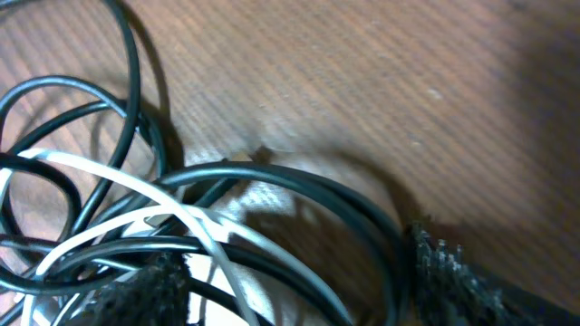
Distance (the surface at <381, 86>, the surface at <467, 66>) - 1.1 inches
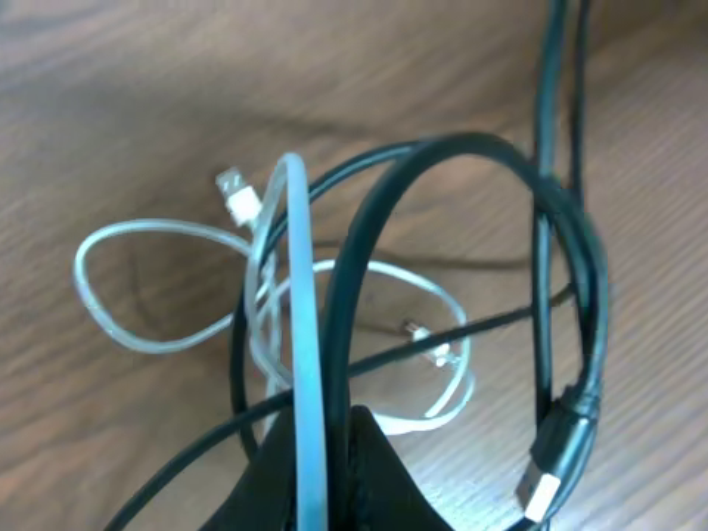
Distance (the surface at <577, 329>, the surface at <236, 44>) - 9.3 inches
